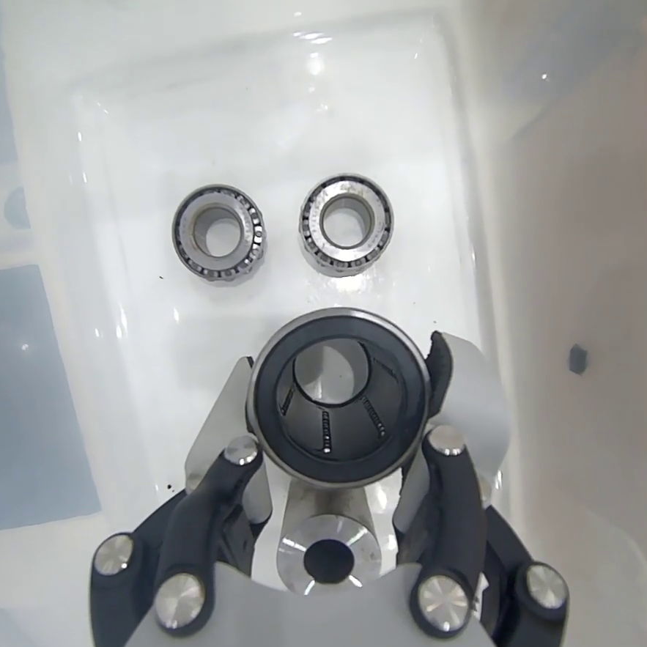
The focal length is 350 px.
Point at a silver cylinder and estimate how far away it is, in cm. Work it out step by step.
Location: (328, 552)
Edge pixels: (281, 535), (380, 547)
Span in the image = √((380 − 281)² + (547 − 535)²) = 100 px
Real span ≈ 3.5 cm
Depth = focal length × real span / span in the image = 350 × 3.5 / 100 = 12.2 cm
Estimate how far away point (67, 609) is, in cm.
18.4
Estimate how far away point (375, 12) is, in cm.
14.0
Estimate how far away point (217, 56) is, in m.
0.145
